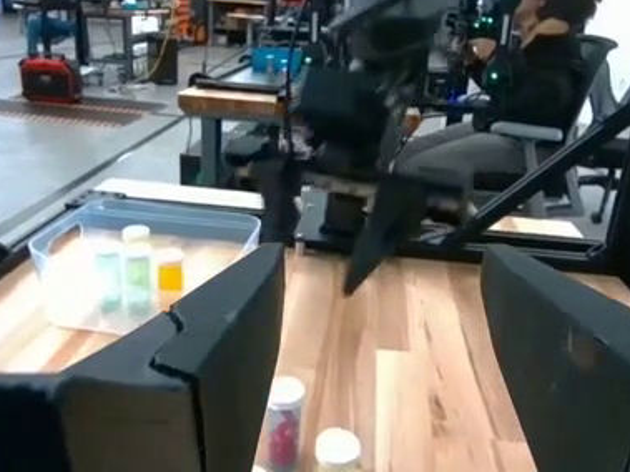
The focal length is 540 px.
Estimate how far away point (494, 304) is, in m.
0.100
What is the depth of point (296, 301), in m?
0.602
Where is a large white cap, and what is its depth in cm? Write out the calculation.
Location: (334, 444)
Opposite edges: (316, 447), (359, 447)
Apparent span = 359 − 316 = 43 px
True span ≈ 2.6 cm
Distance = focal length × true span / apparent span = 540 × 2.6 / 43 = 32.7 cm
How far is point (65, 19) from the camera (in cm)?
499.3
